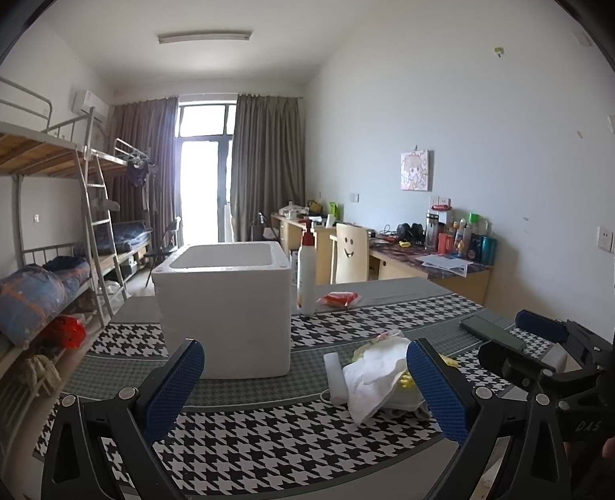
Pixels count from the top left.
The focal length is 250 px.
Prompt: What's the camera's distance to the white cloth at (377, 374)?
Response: The depth is 24.3 centimetres.

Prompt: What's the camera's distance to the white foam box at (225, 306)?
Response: The depth is 27.2 centimetres.

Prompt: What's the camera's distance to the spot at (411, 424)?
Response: The depth is 21.7 centimetres.

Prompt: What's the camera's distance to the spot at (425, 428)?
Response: The depth is 20.6 centimetres.

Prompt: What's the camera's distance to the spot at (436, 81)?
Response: The depth is 123.9 centimetres.

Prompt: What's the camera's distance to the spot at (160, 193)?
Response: The depth is 318.5 centimetres.

